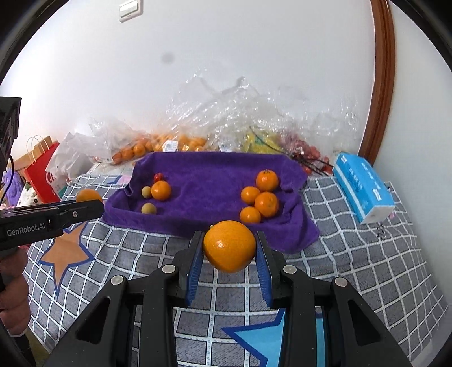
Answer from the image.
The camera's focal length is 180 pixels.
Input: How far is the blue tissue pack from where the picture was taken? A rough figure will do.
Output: ~23 centimeters
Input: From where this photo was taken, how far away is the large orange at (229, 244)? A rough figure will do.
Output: ~10 centimeters
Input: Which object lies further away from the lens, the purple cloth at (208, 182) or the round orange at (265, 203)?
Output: the purple cloth
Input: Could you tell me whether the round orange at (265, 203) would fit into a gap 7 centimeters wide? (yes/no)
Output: yes
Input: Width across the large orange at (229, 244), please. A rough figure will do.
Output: ~3 centimeters
